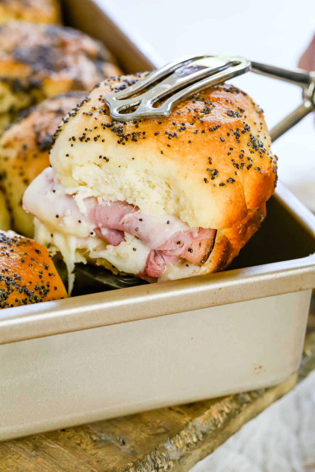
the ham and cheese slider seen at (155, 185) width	7.1cm
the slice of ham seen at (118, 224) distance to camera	23.6cm
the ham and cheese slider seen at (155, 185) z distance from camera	22.8cm
